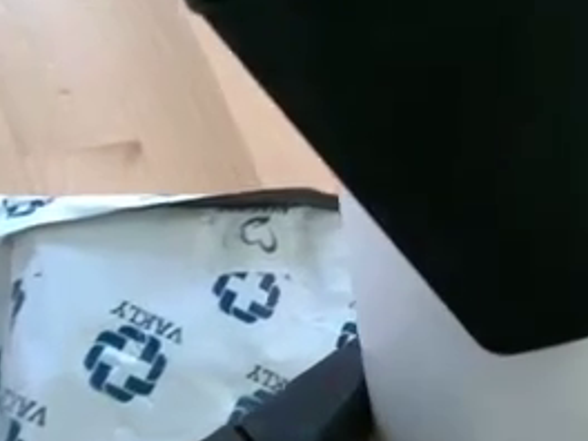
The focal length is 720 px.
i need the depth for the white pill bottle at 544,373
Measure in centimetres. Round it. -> 7
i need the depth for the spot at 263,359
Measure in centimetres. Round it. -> 25
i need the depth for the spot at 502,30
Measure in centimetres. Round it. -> 6
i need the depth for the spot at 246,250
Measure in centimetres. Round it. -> 27
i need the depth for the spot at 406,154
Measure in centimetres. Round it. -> 6
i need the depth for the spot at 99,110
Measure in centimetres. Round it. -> 35
